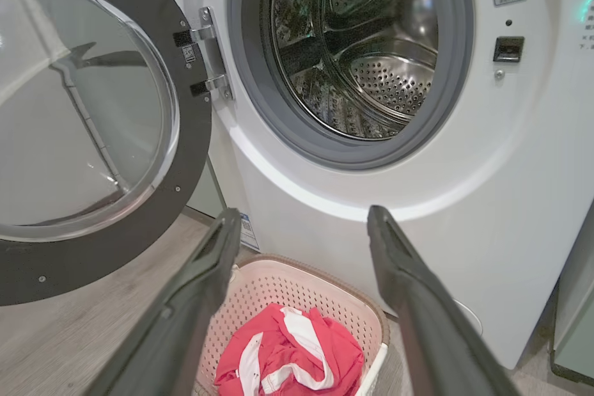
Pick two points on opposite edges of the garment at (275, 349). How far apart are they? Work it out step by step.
True size ≈ 23.1 cm
Edge pixels: (225, 349), (360, 349)
Apparent size = 360 - 225 = 135 px
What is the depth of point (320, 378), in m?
0.442
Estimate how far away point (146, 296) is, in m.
0.733
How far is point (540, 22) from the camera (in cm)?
25.7
